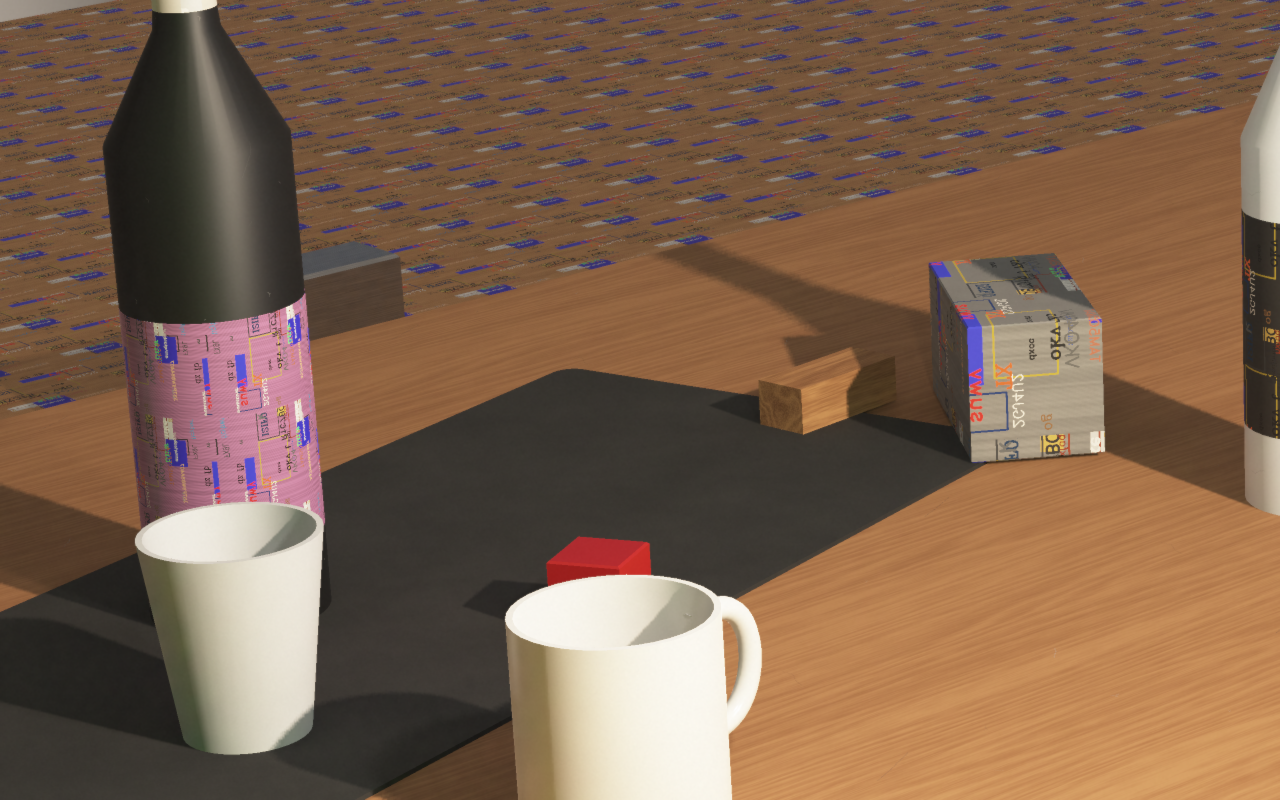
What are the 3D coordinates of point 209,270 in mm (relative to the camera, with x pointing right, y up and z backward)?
(-198, 60, -1758)

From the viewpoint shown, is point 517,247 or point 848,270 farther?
point 517,247

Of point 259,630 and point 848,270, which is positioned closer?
point 259,630

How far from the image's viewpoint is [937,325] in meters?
2.09

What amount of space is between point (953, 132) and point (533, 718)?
3.93 meters

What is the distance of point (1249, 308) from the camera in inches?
74.23

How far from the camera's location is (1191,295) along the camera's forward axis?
2.29 meters

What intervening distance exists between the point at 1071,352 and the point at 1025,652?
11.28 inches

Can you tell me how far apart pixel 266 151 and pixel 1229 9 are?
178.36 inches

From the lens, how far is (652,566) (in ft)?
6.14

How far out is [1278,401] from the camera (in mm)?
1881

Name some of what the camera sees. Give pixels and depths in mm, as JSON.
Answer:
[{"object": "mug", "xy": [626, 694], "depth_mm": 1524}, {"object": "block", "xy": [827, 390], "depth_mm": 2071}]

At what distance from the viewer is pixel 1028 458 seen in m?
2.00

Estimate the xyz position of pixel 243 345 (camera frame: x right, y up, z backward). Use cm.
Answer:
(-18.4, 2.5, -177.2)

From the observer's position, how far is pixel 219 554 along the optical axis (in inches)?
67.27

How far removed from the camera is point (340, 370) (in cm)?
224.0

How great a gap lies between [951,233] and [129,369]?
0.80 metres

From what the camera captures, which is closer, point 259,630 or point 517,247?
point 259,630
